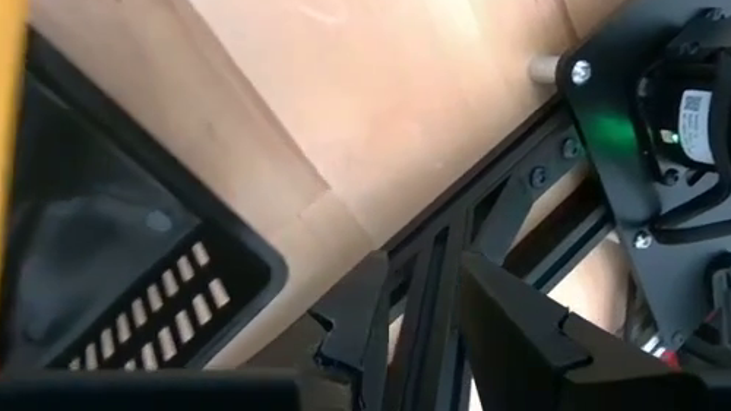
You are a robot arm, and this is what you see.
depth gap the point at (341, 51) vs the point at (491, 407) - 9.0 cm.
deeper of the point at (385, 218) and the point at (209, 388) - The point at (385, 218).
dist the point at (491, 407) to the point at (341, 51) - 13.4 cm.
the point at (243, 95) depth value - 16.7 cm.
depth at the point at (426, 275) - 17.6 cm.
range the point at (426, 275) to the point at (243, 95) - 9.2 cm.
